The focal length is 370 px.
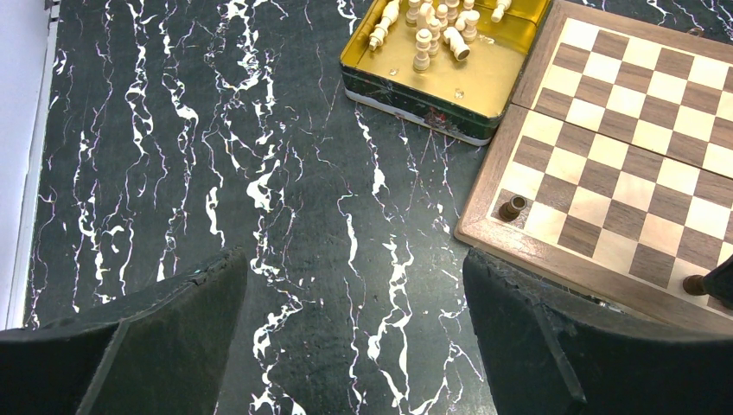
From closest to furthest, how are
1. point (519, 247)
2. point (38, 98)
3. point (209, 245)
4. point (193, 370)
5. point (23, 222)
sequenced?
point (193, 370), point (519, 247), point (209, 245), point (23, 222), point (38, 98)

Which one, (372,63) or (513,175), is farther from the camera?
(372,63)

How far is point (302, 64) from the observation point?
1.435 feet

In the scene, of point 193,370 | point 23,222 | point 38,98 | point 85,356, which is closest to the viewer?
point 85,356

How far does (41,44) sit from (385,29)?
1.547 feet

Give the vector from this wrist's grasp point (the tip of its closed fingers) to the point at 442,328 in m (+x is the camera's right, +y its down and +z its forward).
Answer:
(0.077, 0.089, 0.190)

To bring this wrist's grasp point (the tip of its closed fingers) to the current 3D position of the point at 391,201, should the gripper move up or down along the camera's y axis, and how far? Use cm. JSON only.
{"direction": "up", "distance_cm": 2.7}

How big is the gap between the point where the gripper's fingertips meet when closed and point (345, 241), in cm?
22.2

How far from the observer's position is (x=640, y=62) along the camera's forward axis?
1.210 ft

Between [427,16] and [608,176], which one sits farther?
[427,16]

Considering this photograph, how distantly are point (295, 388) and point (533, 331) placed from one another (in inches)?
11.70

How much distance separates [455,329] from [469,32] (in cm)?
31.6

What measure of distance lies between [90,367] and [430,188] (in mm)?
340

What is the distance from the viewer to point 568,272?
31.9 cm

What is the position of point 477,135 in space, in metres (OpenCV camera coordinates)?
(0.116, -0.075, 0.367)

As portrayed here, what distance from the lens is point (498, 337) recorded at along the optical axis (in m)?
0.111

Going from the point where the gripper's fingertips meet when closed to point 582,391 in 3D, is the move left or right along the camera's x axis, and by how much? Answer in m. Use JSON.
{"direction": "right", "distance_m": 0.045}

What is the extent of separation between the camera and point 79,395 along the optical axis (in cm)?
6.1

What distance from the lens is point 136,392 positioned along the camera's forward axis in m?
0.076

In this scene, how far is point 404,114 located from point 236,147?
0.188 meters

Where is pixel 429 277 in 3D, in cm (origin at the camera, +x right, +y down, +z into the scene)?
(6.6, 6.3, 35.3)

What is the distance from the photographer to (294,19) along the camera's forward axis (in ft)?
1.501

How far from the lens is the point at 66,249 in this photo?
0.397 m

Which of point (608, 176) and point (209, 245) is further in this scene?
point (209, 245)

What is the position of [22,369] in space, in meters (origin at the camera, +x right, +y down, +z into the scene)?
(-0.046, 0.022, 0.051)

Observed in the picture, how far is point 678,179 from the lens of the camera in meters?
0.331

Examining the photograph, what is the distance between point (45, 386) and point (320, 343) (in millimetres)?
306
